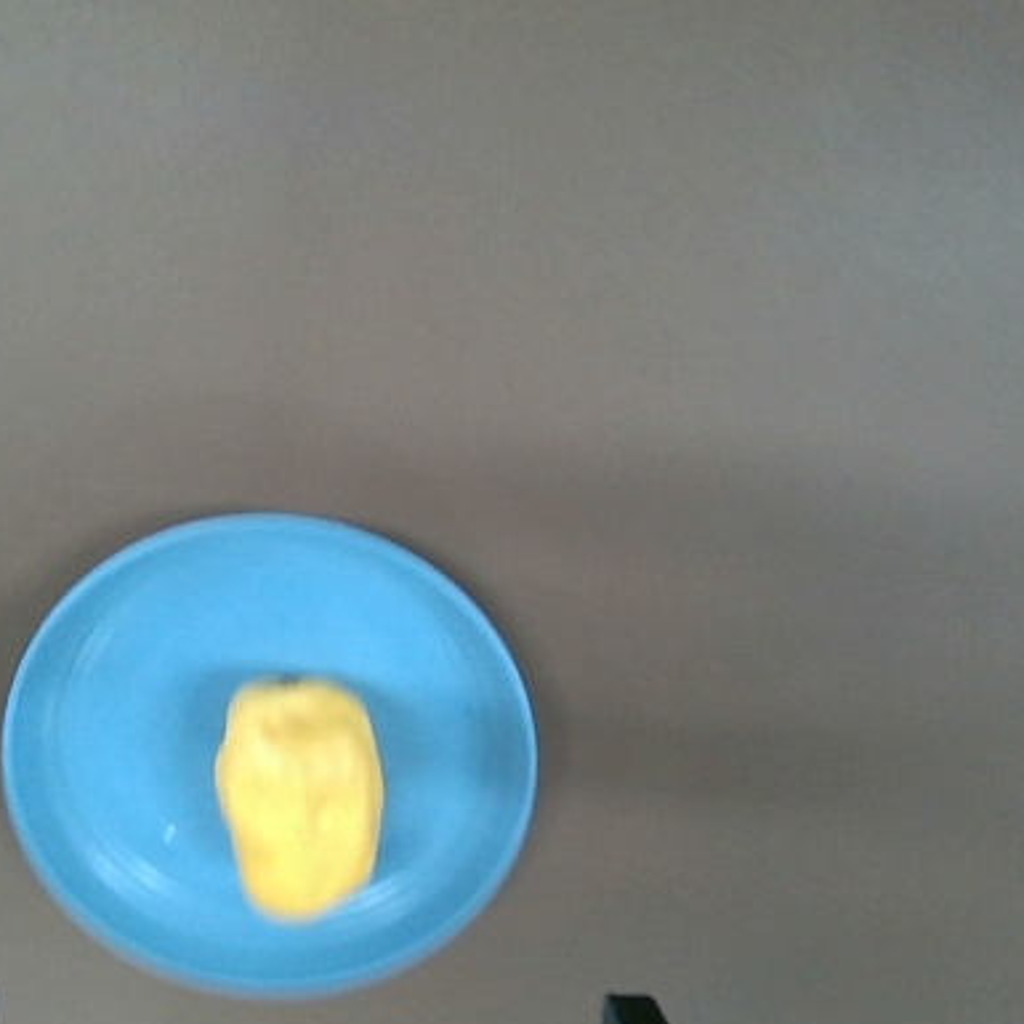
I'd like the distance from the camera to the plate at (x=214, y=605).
15.0 inches or so.
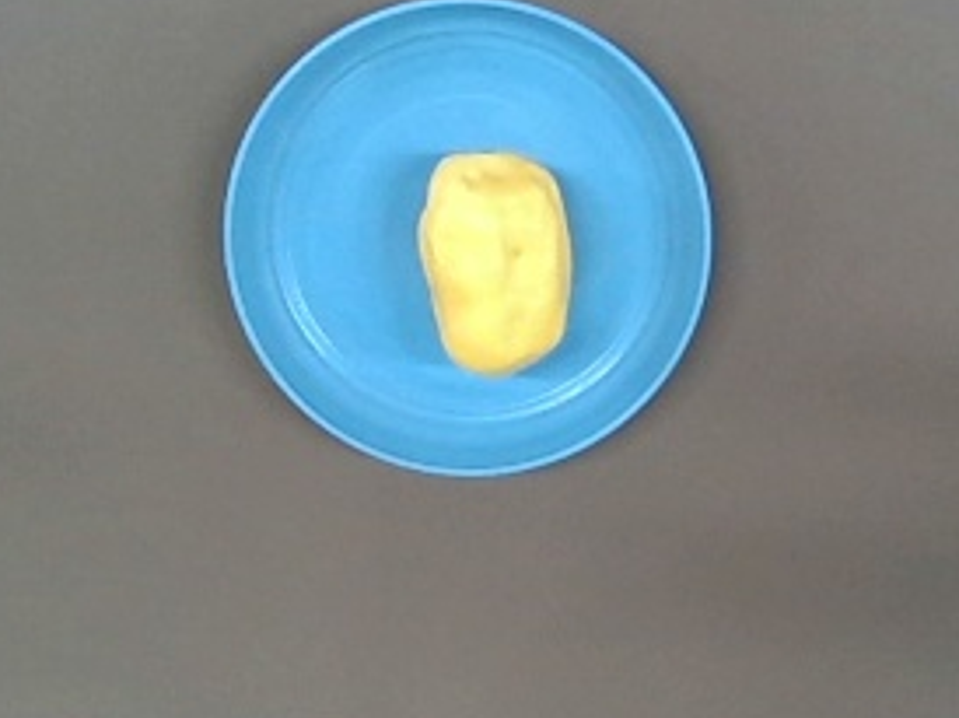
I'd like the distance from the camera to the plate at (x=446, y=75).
21.9 inches or so.
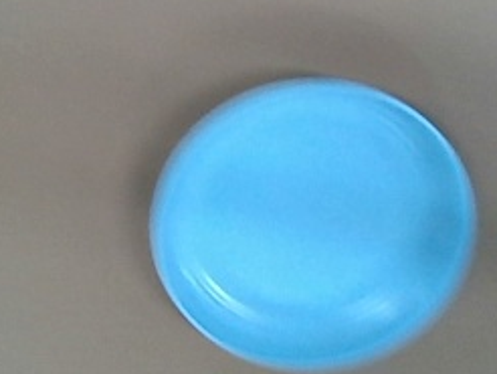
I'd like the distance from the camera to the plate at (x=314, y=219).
20.1 inches or so.
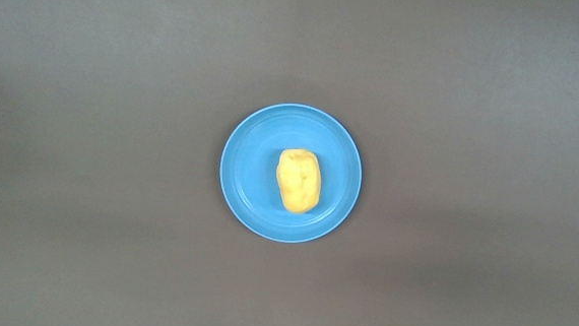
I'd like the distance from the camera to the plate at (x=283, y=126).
21.9 inches or so.
